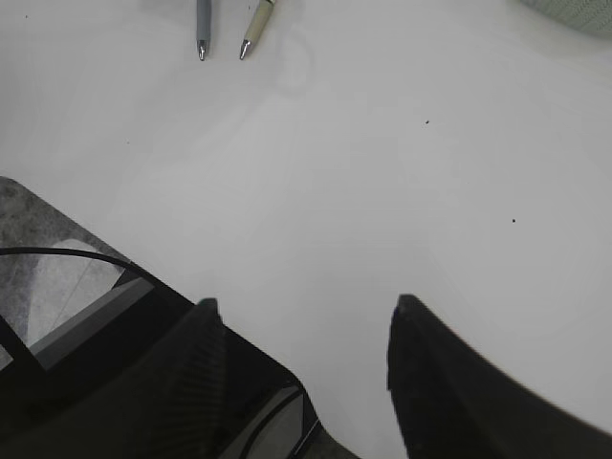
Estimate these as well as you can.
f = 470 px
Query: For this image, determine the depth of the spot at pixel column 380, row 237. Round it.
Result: Around 0.39 metres
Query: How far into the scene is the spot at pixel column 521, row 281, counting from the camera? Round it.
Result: Around 0.37 metres
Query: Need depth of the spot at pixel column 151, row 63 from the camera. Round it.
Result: Around 0.43 metres
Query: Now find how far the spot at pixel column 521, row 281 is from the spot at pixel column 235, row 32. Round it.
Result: Around 0.32 metres
